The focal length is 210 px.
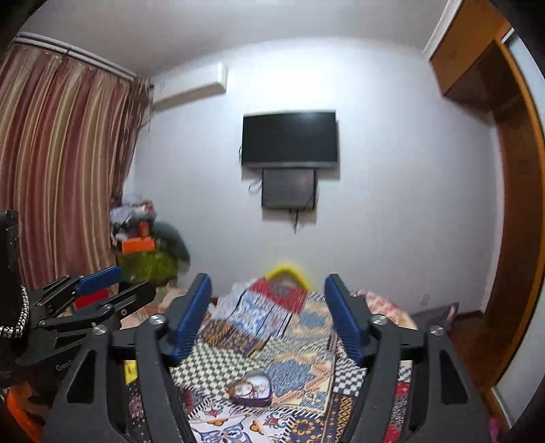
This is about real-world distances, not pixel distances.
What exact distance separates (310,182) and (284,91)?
831 mm

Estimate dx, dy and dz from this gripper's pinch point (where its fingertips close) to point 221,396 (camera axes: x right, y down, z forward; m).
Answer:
(-0.105, 0.364, 0.236)

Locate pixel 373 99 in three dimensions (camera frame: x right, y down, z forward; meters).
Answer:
(0.871, -1.021, 1.320)

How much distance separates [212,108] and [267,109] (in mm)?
541

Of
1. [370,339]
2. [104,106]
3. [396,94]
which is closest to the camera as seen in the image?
[370,339]

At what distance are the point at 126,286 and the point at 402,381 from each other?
2052mm

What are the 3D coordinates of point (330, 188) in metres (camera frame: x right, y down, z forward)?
(0.484, -0.276, 1.498)

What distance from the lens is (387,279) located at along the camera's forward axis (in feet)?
4.703

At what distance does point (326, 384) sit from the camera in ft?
1.182

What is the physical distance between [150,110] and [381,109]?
2.356 metres

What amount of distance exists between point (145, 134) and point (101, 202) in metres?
0.937

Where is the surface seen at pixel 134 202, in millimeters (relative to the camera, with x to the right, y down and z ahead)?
(-1336, -233, 1842)

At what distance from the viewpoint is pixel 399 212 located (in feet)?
4.483

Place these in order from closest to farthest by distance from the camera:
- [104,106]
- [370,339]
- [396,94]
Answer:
[370,339], [396,94], [104,106]

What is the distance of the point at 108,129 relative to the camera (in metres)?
1.519

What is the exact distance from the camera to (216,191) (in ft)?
5.720

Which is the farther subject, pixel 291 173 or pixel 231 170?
pixel 231 170

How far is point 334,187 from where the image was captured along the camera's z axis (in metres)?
1.489

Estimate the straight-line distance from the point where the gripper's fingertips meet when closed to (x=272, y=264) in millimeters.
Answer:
1569

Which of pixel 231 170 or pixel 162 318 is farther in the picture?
pixel 231 170

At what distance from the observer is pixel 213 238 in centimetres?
178.8

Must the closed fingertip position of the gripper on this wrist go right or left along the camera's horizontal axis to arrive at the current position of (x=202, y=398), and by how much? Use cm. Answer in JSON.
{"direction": "left", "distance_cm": 14.5}

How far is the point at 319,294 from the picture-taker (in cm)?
97.7

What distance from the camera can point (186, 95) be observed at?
166.1 cm

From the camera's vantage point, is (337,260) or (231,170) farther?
(231,170)

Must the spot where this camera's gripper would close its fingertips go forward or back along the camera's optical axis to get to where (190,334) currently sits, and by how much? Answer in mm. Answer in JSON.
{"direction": "back", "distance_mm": 46}

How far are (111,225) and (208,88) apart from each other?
5.077ft
